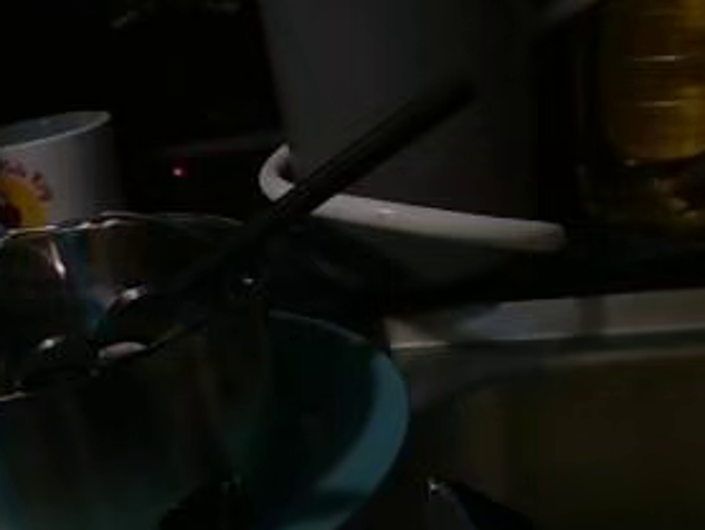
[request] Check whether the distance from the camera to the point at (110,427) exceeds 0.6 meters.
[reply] no
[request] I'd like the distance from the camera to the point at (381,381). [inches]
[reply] Roughly 12.6 inches.
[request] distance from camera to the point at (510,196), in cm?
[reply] Roughly 46.1 centimeters.
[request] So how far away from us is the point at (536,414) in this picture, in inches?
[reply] 17.8 inches from the camera.
